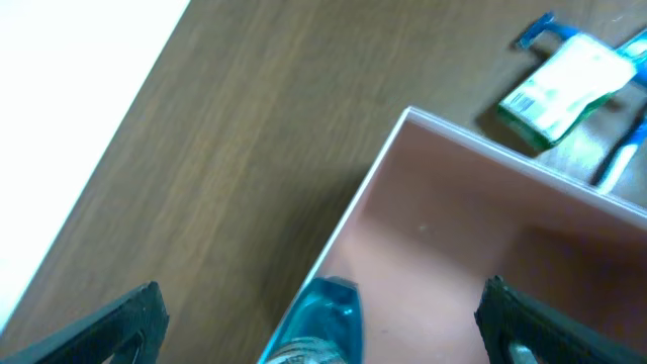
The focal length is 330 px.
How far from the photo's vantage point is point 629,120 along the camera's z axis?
28.3 centimetres

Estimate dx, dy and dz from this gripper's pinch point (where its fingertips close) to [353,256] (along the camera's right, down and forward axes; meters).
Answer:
(0.025, 0.028, 0.181)

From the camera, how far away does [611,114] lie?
11.28 inches

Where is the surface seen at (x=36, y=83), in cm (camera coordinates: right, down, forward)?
(-22.6, -7.8, 25.5)

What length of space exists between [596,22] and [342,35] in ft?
0.808

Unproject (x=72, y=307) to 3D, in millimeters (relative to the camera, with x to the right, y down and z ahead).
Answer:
(-227, 113, 293)

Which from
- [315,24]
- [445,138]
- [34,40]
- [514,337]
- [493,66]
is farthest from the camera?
[315,24]

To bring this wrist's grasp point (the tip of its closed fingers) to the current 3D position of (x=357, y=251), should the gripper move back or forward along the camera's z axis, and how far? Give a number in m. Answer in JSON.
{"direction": "forward", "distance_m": 0.181}

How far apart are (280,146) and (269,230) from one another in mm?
81

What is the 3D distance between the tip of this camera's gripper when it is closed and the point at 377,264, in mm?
185

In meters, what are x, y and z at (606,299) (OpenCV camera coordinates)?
(0.214, 0.089, 0.246)

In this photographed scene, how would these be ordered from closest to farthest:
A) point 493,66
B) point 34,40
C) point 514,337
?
point 514,337 < point 34,40 < point 493,66

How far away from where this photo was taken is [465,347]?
24.8 cm

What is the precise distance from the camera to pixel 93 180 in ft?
1.069

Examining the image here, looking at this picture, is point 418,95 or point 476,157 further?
point 418,95

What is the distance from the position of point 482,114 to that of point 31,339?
1.484ft

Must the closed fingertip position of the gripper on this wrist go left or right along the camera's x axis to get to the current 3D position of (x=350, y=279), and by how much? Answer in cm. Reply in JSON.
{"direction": "right", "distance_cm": 2.2}

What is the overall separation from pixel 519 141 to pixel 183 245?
315mm

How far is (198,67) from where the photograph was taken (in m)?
0.351

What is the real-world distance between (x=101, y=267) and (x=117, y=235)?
3.2 centimetres

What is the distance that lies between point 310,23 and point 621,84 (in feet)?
0.934

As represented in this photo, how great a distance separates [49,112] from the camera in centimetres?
27.1

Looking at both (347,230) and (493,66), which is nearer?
(347,230)

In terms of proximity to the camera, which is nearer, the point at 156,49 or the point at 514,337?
the point at 514,337

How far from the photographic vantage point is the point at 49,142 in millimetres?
278

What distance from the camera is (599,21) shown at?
31.4 centimetres

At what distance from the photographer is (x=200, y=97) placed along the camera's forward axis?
340 mm
